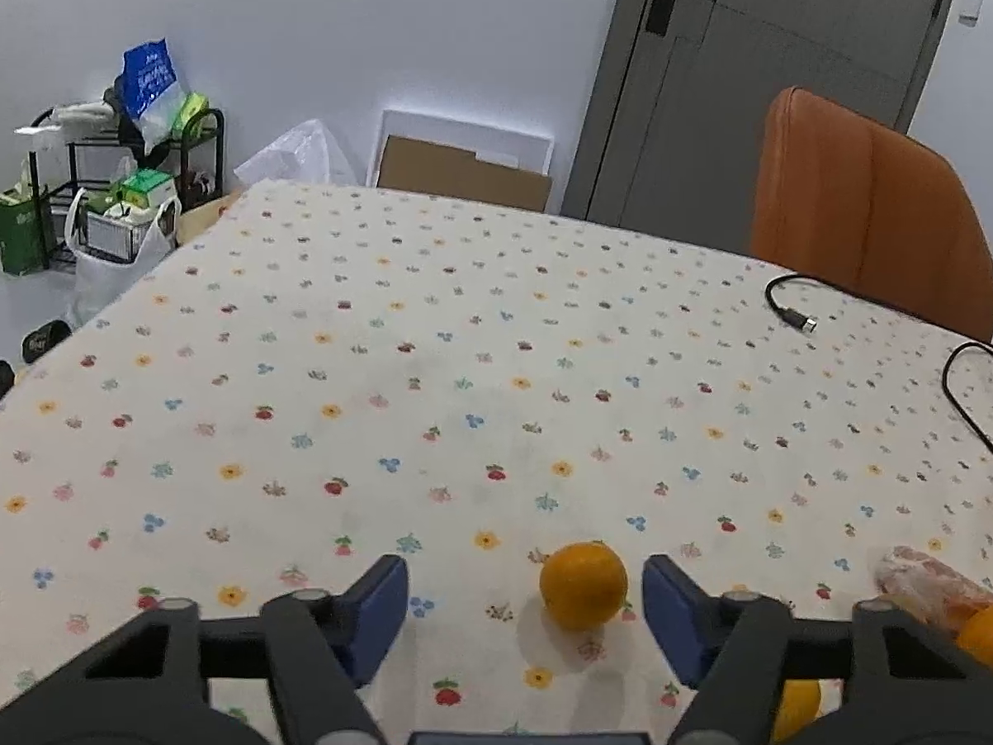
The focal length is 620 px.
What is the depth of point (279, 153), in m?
1.309
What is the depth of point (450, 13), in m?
1.287
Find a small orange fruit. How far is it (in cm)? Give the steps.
Pixel: (583, 580)
Edges: (545, 602), (624, 567)
Apparent span = sqrt((624 - 545)**2 + (602 - 567)**2) = 86 px
Physical span ~ 2.5 cm
Depth = focal length * physical span / apparent span = 620 * 2.5 / 86 = 18.0 cm
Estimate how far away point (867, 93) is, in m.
1.327
